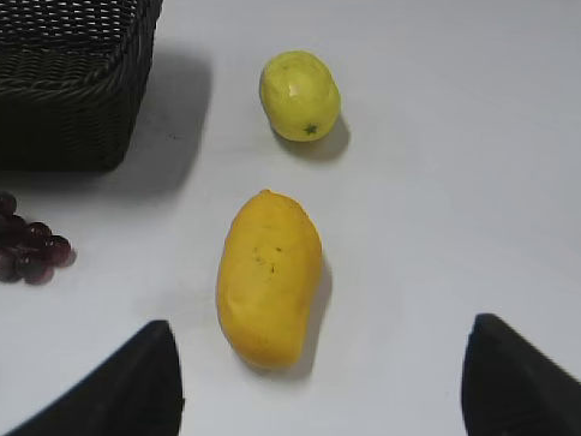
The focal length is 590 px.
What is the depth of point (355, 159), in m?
0.432
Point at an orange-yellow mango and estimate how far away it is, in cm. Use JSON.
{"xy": [268, 276], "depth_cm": 31.5}
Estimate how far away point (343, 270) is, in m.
0.375
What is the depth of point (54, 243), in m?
0.368
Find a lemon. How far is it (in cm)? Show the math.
Location: (298, 95)
Edges: (300, 51), (300, 142)
Apparent size = 142 − 51 = 91 px
Real size ≈ 6.6 cm
Depth = focal length × real size ÷ apparent size = 590 × 6.6 ÷ 91 = 42.8 cm
